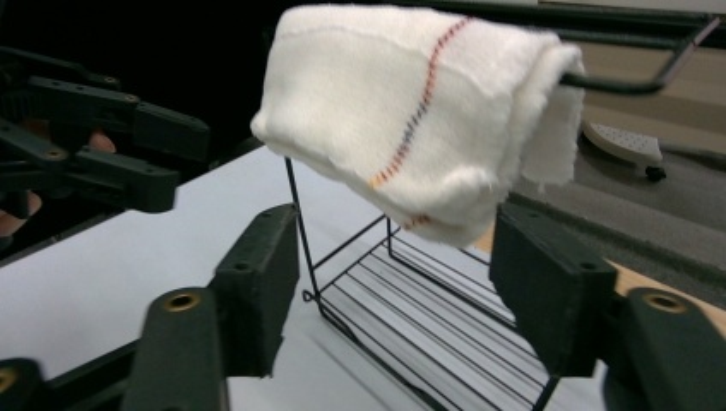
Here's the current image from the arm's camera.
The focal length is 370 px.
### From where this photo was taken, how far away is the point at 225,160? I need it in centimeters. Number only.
176.0

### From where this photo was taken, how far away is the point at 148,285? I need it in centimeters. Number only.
41.4

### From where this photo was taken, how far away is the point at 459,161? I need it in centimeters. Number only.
12.5

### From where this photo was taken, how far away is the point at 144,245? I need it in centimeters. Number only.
46.5

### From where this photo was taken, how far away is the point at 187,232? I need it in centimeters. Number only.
48.2

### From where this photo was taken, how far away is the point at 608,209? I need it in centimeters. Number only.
135.1

